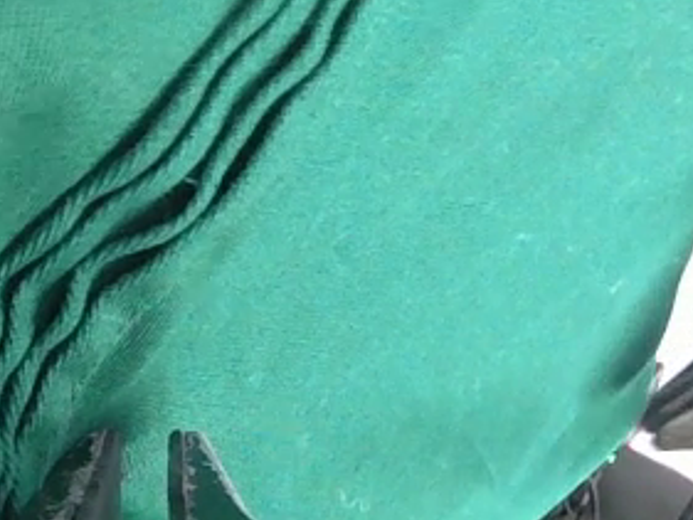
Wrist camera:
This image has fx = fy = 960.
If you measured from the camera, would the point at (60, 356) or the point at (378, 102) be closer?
The point at (60, 356), by the look of it.
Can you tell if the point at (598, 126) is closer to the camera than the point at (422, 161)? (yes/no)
No
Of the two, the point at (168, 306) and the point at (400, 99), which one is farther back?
The point at (400, 99) is the farther one.
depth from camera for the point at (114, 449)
Somewhere near 131mm.
